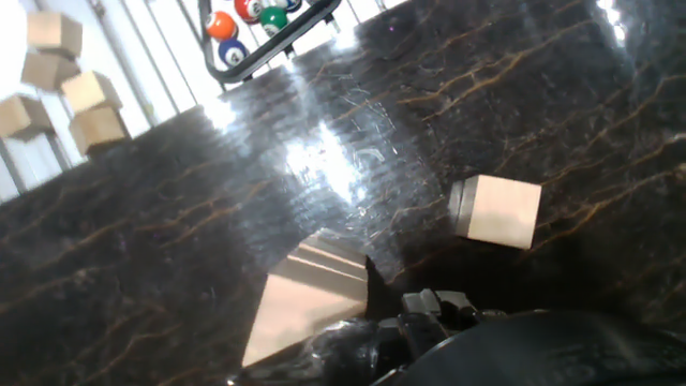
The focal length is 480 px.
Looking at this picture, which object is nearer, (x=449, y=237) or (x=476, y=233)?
(x=476, y=233)

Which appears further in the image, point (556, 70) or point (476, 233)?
point (556, 70)

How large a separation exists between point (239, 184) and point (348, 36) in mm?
164

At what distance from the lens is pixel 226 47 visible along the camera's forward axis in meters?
0.419

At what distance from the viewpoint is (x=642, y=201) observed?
423 mm

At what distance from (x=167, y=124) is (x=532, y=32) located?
1.091 ft

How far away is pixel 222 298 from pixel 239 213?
0.250 ft

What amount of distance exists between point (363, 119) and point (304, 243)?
0.474ft

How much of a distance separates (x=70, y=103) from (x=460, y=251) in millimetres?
357

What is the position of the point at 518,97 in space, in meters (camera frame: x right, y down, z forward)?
(0.148, -0.087, 0.428)

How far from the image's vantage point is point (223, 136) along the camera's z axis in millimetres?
433

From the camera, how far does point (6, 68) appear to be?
439mm

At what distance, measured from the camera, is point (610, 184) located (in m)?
0.424

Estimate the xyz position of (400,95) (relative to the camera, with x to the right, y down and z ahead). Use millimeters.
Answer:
(45, -89, 430)

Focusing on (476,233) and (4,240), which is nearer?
(476,233)

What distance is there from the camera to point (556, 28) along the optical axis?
428 mm

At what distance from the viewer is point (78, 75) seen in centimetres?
41.2

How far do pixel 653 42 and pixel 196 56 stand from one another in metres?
0.404

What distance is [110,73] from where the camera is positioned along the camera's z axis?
0.441 meters

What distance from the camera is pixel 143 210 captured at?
43.3 centimetres

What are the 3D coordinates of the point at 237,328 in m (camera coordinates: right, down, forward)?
(-0.099, 0.117, 0.430)
